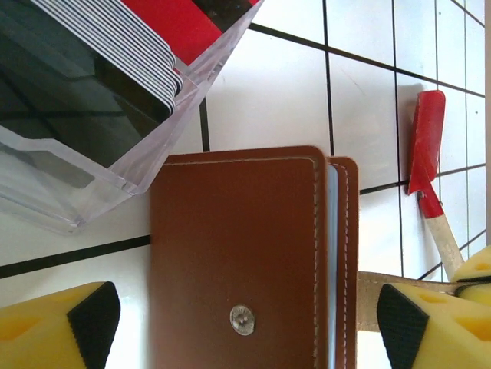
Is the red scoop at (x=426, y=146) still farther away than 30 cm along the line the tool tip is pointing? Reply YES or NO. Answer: NO.
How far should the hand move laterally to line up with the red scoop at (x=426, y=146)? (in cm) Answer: 17 right
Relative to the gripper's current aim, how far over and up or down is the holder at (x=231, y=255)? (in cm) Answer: 1 left and 1 up
